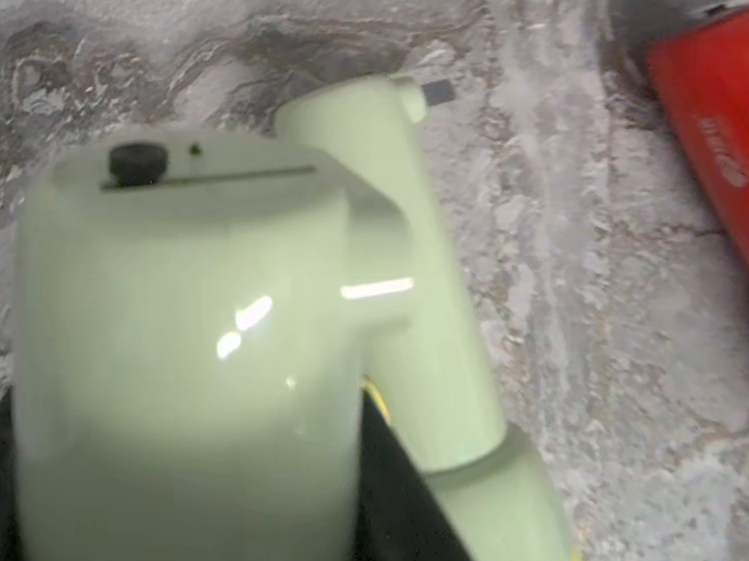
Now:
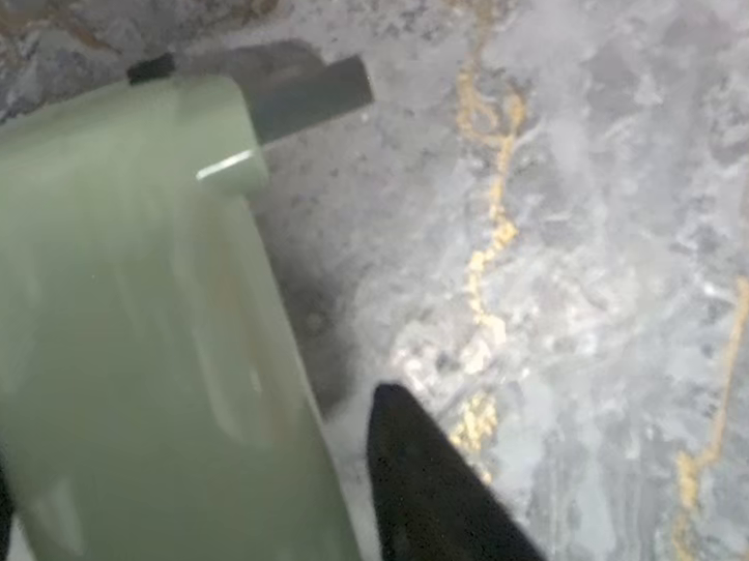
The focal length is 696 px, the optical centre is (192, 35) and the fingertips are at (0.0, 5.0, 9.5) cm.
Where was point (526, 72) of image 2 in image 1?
[509, 110]
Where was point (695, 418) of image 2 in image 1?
[598, 291]
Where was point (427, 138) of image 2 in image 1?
[468, 137]
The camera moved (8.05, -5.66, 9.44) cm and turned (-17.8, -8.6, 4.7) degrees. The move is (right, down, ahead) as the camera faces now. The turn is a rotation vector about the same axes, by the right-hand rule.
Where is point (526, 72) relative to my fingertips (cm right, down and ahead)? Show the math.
Match in image 1: (509, 110)
Lens distortion: small
Without the rotation = (509, 110) rotated by (17.8, 8.6, -4.7) degrees = (651, -146)
Shift in y = -146 - 72 = -218 px
Pixels from centre = -146 - 35 = -181 px
Depth = (focal length * move down - pixels from centre * move ahead) / shift = (696 * (-5.66) - (-181) * 9.44) / (-218) = (-3939.36 - (-1708.64)) / (-218) = -2230.72 / (-218) = 10.2 cm
Right of the camera = (x - centre x) * depth / focal length = (526 - 192) * 10.2 / 696 = 4.9 cm
Down from the camera = (y - centre y) * depth / focal length = (72 - 35) * 10.2 / 696 = 0.5 cm
From the fingertips = (right, down, depth) - fingertips = (4.9, 0.5, 10.2) - (0.0, 5.0, 9.5) = (4.9, -4.5, 0.7) cm
Is that point where the fingertips would close? no
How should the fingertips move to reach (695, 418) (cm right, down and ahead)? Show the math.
Match in image 1: (598, 291)
Lens distortion: small
Without the rotation = (598, 291) rotated by (17.8, 8.6, -4.7) degrees = (735, 39)
Shift in y = 39 - 418 = -379 px
Pixels from centre = 39 - 35 = 4 px
Depth = (focal length * move down - pixels from centre * move ahead) / shift = (696 * (-5.66) - 4 * 9.44) / (-379) = (-3939.36 - 37.76) / (-379) = -3977.12 / (-379) = 10.5 cm
Right of the camera ≈ 7.6 cm
Down from the camera ≈ 5.5 cm
From the fingertips = (right, down, depth) - fingertips = (7.6, 5.5, 10.5) - (0.0, 5.0, 9.5) = (7.6, 0.5, 1.0) cm
Is that point where the fingertips would close? no
